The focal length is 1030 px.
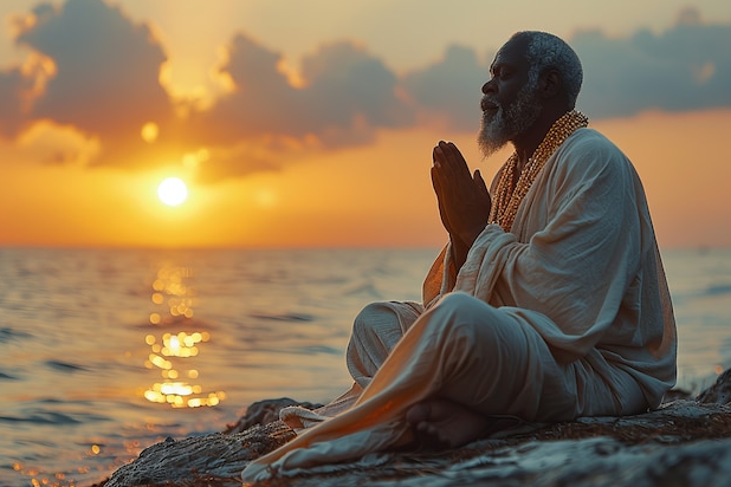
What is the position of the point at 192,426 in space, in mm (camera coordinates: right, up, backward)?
(-1965, -2072, -11628)

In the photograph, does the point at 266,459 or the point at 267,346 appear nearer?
the point at 266,459

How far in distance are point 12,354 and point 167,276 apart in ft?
151

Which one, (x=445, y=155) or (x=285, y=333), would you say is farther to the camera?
(x=285, y=333)

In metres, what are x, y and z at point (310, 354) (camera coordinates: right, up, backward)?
(-1.05, -2.12, -19.63)

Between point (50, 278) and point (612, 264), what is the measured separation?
46.4 meters

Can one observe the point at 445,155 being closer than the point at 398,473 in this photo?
No

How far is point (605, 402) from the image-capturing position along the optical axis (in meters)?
4.58

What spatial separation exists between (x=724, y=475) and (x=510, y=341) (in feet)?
4.33

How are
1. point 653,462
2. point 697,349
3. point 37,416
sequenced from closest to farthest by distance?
point 653,462 → point 37,416 → point 697,349

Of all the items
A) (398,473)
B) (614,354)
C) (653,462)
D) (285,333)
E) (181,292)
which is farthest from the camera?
(181,292)

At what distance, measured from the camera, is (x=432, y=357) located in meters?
3.87

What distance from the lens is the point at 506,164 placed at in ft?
17.7

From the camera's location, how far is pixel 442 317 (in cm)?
388

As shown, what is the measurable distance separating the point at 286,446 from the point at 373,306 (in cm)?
127

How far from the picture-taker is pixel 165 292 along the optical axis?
44449mm

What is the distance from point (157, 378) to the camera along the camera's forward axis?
15.8 metres

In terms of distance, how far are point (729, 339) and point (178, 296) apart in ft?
84.1

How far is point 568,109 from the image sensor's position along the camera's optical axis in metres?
5.10

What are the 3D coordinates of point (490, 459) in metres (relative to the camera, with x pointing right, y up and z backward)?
(0.42, -0.73, -3.46)

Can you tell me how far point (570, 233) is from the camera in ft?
14.6

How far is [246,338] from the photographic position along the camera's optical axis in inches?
920

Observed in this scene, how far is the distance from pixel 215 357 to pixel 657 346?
15.2 m
